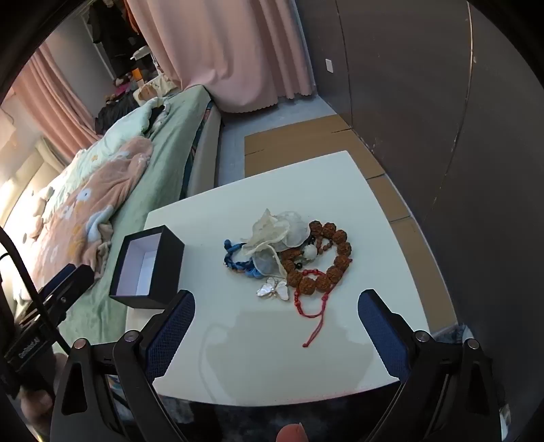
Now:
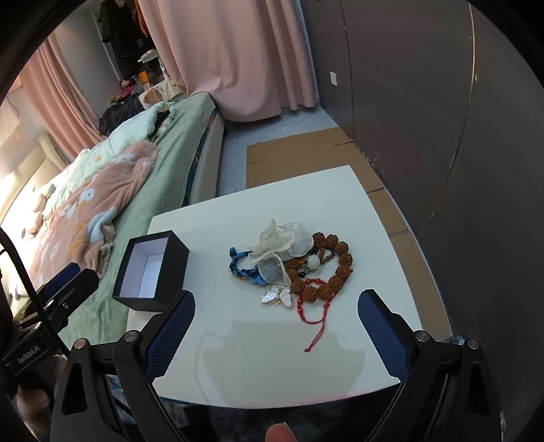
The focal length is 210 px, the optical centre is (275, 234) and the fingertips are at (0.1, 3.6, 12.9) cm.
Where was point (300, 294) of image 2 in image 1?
[296, 286]
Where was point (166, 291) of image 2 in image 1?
[161, 287]
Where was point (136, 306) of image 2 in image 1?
[134, 304]
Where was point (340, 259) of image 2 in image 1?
[339, 248]
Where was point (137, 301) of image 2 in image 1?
[135, 299]
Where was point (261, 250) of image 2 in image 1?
[255, 242]
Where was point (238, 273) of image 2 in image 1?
[233, 266]
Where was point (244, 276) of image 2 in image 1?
[239, 269]
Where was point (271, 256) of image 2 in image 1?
[265, 248]
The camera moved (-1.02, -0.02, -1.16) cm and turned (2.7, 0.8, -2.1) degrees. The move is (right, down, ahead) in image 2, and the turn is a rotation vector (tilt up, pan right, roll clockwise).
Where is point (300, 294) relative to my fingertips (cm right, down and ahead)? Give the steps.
Same point in image 1: (296, 286)
Lens distortion: small
Without the rotation = (296, 286) rotated by (-2.7, -0.8, 2.1) degrees = (291, 297)
Parallax in x = 291 - 300 = -9 px, too small to triangulate
Depth by eye: about 24.2 cm
Right of the camera: about 3.0 cm
Down from the camera: about 7.2 cm
Offset = (right, down, depth) - fingertips = (3.0, 7.2, 24.2) - (0.1, 3.6, 12.9) = (2.9, 3.6, 11.3) cm
Between the fingers? no
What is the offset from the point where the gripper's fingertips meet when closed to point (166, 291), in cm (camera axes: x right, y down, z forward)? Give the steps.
Same point in image 1: (161, 287)
Lens distortion: too large to triangulate
Depth by eye: about 25.4 cm
Right of the camera: about -15.0 cm
Down from the camera: about 7.9 cm
Offset = (right, down, depth) - fingertips = (-15.0, 7.9, 25.4) - (0.1, 3.6, 12.9) = (-15.1, 4.3, 12.5) cm
Between the fingers? no
